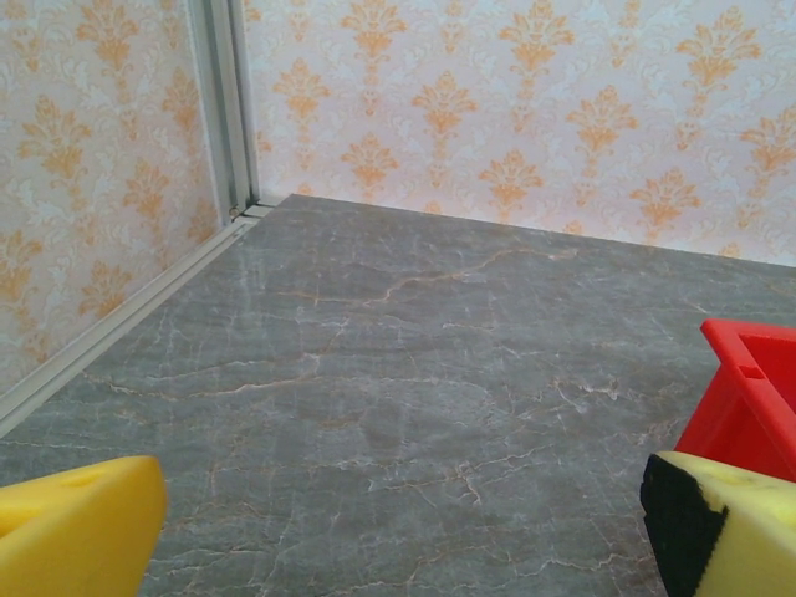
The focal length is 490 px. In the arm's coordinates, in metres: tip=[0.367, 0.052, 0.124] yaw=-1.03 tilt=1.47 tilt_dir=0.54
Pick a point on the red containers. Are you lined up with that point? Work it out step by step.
Red containers: pixel (749, 398)
Spot straight below the gripper: below the image
Error right in the image ≈ 0.129 m
Error up in the image ≈ 0.071 m
Image right, in the arm's axes = (cos(yaw), sin(yaw)) = (cos(-1.03), sin(-1.03)) = (0.515, -0.857)
Image up, in the arm's axes = (-sin(yaw), cos(yaw)) = (0.857, 0.515)
Move = error right · image right + error up · image up = 0.129 · (0.515, -0.857) + 0.071 · (0.857, 0.515) = (0.127, -0.074) m
Goal = tip + move = (0.367, 0.052) + (0.127, -0.074) = (0.494, -0.022) m
Length of the move = √(0.127² + (-0.074)²) = 0.147 m
Lined up (within 0.02 m)? 0.147 ≥ 0.02, so no
